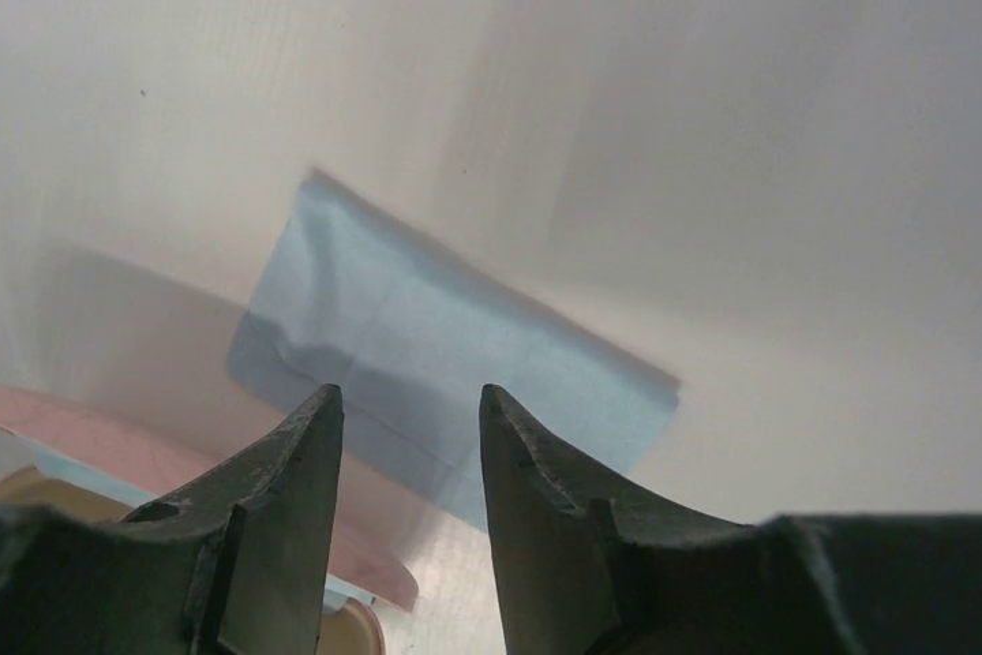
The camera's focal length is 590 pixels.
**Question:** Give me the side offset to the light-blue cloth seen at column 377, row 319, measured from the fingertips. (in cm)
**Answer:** 1.1 centimetres left

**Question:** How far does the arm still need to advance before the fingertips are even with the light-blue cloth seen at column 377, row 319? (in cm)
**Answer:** 4.4 centimetres

